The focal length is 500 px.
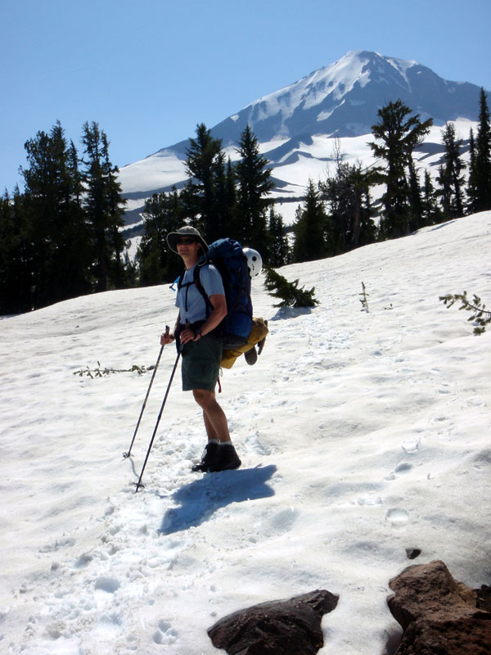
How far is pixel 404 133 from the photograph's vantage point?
1234 inches

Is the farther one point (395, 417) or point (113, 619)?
point (395, 417)

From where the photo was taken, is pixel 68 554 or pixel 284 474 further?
pixel 284 474

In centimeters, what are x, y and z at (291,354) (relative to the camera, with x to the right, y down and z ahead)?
(75, 43, 809)

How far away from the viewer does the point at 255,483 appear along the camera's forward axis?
3961 millimetres

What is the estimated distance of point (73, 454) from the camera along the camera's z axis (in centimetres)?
543

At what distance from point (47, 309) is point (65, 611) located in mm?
17967

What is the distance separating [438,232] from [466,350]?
16.1m

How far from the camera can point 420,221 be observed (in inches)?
1975

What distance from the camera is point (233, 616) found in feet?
7.69

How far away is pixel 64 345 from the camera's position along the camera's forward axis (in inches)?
508

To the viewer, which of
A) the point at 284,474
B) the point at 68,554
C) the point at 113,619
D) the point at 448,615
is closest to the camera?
the point at 448,615

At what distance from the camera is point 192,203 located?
124ft

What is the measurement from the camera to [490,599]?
7.43ft

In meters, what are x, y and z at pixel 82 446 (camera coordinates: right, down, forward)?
(-1.86, 1.36, 5.67)

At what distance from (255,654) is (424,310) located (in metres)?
7.45

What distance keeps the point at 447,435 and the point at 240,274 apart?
2.08m

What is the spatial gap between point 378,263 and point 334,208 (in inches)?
1277

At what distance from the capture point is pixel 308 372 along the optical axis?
6871mm

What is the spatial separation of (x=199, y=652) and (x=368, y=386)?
3.79 m

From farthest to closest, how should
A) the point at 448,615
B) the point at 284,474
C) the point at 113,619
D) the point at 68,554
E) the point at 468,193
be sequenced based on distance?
the point at 468,193, the point at 284,474, the point at 68,554, the point at 113,619, the point at 448,615

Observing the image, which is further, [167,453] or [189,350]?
[167,453]

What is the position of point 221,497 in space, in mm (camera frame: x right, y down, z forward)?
(-187, 1317, 3863)
